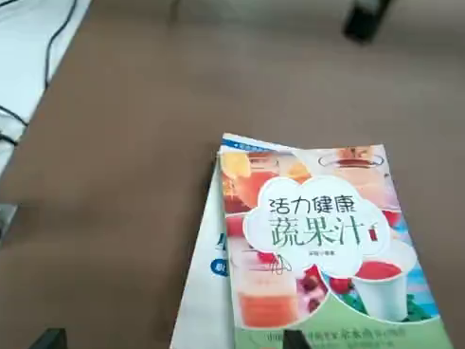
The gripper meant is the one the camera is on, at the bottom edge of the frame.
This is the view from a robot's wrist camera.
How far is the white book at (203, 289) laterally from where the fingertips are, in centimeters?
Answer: 1.0 cm right or so.
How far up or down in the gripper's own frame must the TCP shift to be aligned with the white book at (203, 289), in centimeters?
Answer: It's 3.7 cm down in the gripper's frame.
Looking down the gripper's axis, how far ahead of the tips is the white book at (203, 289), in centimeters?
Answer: 17.0 cm in the pointing direction.
